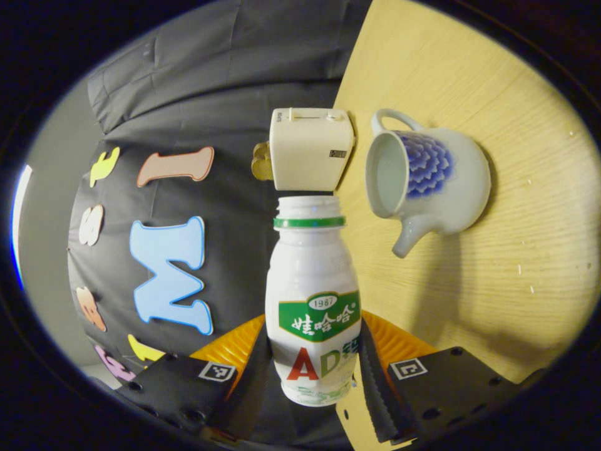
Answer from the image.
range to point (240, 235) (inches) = 21
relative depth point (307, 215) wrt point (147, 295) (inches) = -15
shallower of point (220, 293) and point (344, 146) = point (344, 146)
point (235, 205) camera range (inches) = 21
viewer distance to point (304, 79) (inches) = 18
